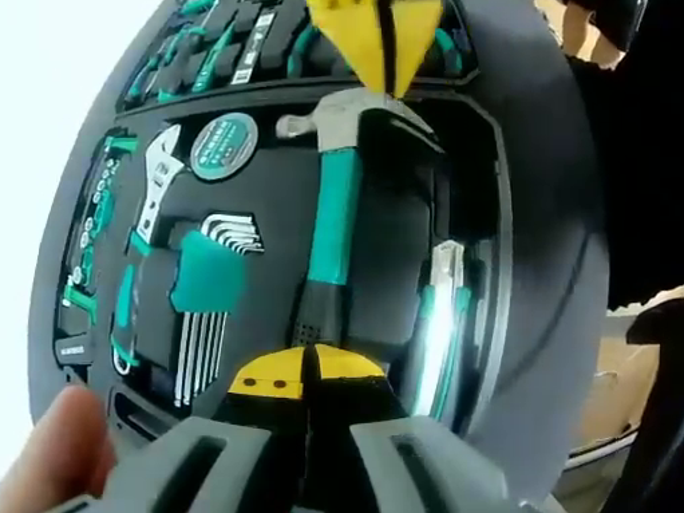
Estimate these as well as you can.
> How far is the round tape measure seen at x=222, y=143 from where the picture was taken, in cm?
About 18.5 centimeters from the camera.
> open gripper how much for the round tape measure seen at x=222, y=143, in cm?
It's about 5.5 centimeters across.
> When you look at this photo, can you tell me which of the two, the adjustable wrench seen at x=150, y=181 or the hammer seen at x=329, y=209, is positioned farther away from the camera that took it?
The adjustable wrench is farther.
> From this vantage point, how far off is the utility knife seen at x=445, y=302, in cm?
12.2 centimeters, roughly.
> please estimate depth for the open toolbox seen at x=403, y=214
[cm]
About 13.7 centimeters from the camera.
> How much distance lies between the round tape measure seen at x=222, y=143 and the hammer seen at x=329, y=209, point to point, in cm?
The distance is about 9.4 centimeters.
